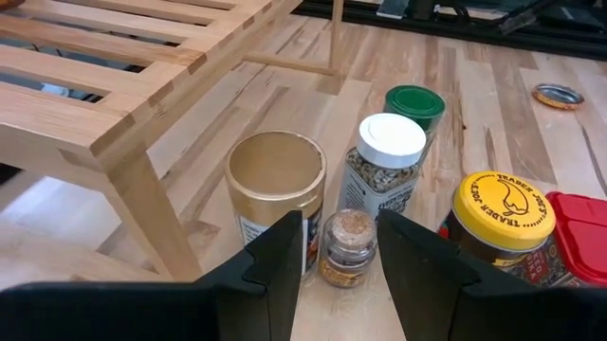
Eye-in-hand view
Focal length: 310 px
- What is the forward (approach-axis) distance from the jaw tips to the yellow-lid jar at column 501, row 205?
[A] 8.7 centimeters
[B] 2.9 centimeters
[C] 5.0 centimeters
[D] 1.7 centimeters
- [C]
- In gripper-forward terms, how far away is the white-lid jar at column 389, row 142 from the tips?
[A] 22.7 centimeters
[B] 10.3 centimeters
- [B]
- Determine whether the green-lid jar at column 415, row 102 is positioned to the right of the gripper in the frame.
[A] Yes
[B] No
- [A]
